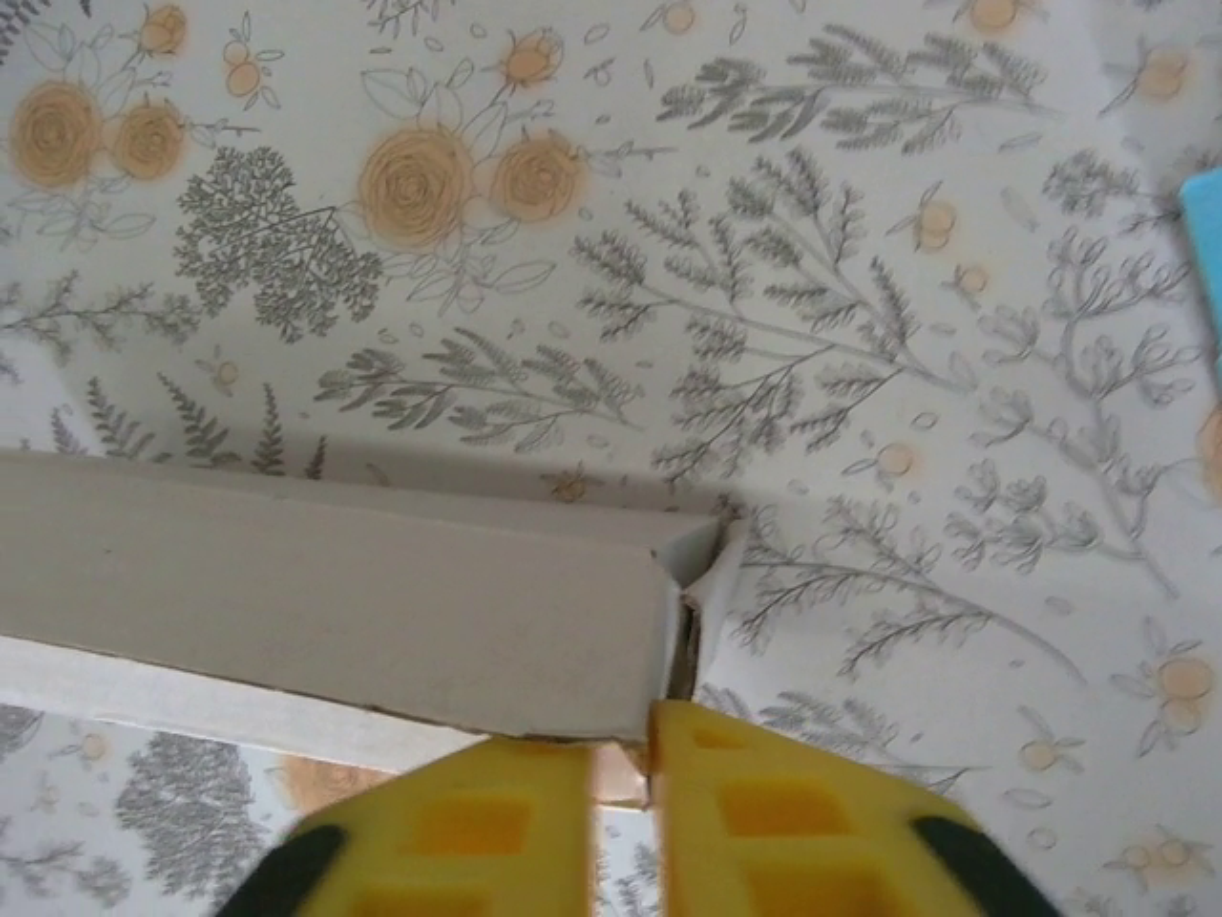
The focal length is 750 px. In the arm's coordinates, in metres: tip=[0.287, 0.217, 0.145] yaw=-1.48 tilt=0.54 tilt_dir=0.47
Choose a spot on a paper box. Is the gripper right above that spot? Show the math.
Paper box: at (325, 574)
Going straight down, the gripper lands at: (626, 742)
Error right in the picture ~ -0.044 m
Error up in the picture ~ 0.021 m
Picture right, in the arm's axes = (cos(yaw), sin(yaw)) = (cos(-1.48), sin(-1.48)) = (0.091, -0.996)
Picture up, in the arm's axes = (-sin(yaw), cos(yaw)) = (0.996, 0.091)
Move = error right * picture right + error up * picture up = -0.044 * (0.091, -0.996) + 0.021 * (0.996, 0.091) = (0.017, 0.046) m
Goal = tip + move = (0.287, 0.217) + (0.017, 0.046) = (0.304, 0.263) m
Length of the move = sqrt(0.017**2 + 0.046**2) = 0.049 m
Lined up (within 0.02 m)? 0.049 >= 0.02, so no
